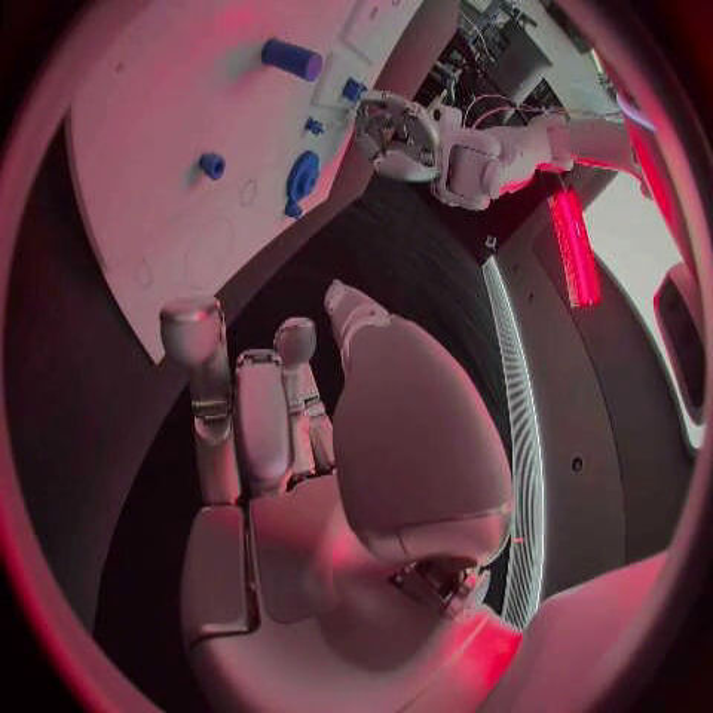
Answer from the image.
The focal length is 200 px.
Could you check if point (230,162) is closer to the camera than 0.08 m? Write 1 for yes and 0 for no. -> 0
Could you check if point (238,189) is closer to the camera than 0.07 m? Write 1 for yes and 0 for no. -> 0
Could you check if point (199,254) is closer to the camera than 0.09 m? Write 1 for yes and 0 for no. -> 0
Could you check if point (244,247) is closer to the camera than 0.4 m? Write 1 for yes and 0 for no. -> 1
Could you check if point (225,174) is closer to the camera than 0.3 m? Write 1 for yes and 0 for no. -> 1
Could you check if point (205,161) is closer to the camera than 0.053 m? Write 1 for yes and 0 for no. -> 0
